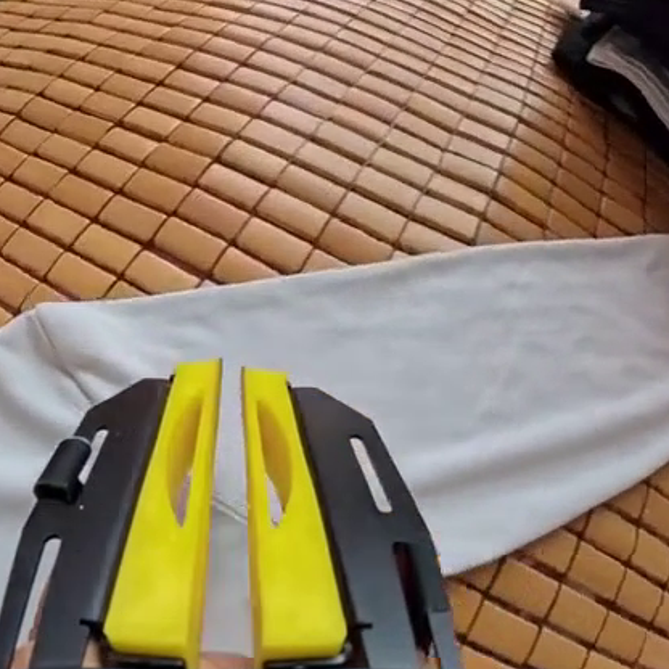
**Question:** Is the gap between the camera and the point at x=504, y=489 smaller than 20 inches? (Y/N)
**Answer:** Y

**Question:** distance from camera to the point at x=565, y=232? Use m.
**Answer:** It's roughly 0.27 metres from the lens.

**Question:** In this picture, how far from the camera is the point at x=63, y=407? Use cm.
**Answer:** It's 17 centimetres away.

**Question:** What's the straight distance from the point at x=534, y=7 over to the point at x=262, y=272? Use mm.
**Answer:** approx 467 millimetres

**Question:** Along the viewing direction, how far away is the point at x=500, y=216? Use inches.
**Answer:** Its depth is about 10 inches.

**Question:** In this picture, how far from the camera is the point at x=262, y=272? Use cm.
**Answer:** It's 22 centimetres away.

